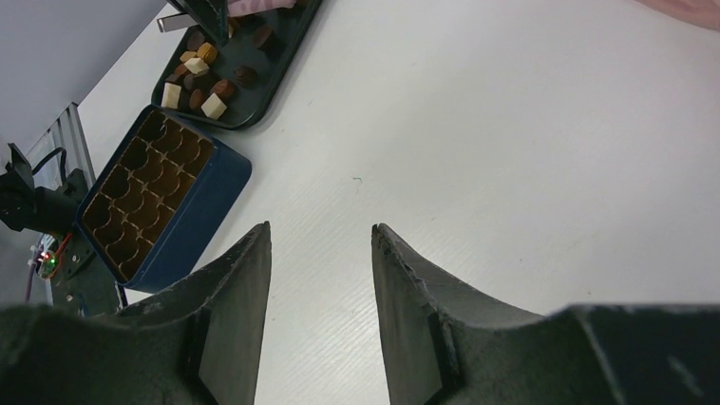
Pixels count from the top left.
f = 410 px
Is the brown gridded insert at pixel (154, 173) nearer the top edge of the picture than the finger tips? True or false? true
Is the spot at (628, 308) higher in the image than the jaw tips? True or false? false
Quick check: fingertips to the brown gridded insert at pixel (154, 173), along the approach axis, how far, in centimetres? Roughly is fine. 25 centimetres
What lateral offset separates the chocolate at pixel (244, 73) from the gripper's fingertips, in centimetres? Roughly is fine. 10 centimetres left
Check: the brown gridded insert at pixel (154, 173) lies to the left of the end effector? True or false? true
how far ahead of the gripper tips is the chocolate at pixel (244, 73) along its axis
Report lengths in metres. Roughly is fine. 0.36 metres
